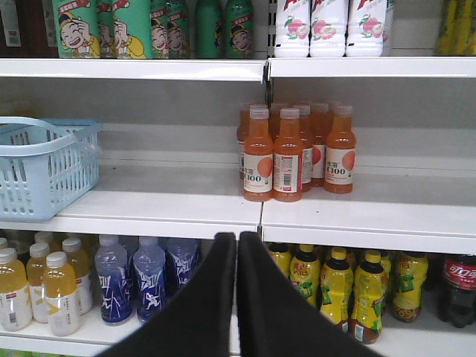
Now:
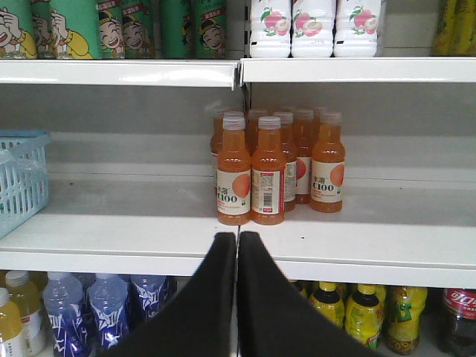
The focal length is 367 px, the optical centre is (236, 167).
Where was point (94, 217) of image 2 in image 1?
[138, 194]
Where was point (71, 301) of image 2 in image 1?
[118, 264]
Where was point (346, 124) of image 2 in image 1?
[357, 117]
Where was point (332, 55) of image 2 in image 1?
[345, 55]
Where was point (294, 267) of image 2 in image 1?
[311, 233]
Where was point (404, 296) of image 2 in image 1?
[407, 268]
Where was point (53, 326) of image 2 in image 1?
[102, 286]
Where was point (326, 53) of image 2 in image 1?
[339, 53]
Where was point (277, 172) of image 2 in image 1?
[296, 156]
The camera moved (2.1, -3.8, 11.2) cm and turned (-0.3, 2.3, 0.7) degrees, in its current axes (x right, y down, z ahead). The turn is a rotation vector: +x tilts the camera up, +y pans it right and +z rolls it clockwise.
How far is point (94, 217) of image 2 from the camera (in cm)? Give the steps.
In image 1: (138, 194)
Lens distortion: small
Without the rotation = (138, 194) rotated by (0.3, -2.3, -0.7) degrees = (122, 194)
Parallax in x = 122 − 94 = 28 px
Pixels from centre = 122 − 236 = -114 px
Depth = (focal length × move right − pixels from centre × move ahead) / parallax = (367 × 2.1 − (-114) × 11.2) / 28 = (770.7 − (-1276.8)) / 28 = 2047.5 / 28 = 73.1 cm
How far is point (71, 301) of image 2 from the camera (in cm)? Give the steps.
In image 1: (118, 264)
Lens distortion: small
Without the rotation = (118, 264) rotated by (0.3, -2.3, -0.7) degrees = (103, 265)
Parallax in y = 265 − 301 = -36 px
Pixels from centre = 265 − 167 = 98 px
Depth = (focal length × move down − pixels from centre × move ahead) / parallax = (367 × (-3.8) − 98 × 11.2) / (-36) = (-1394.6 − 1097.6) / (-36) = -2492.2 / (-36) = 69.2 cm
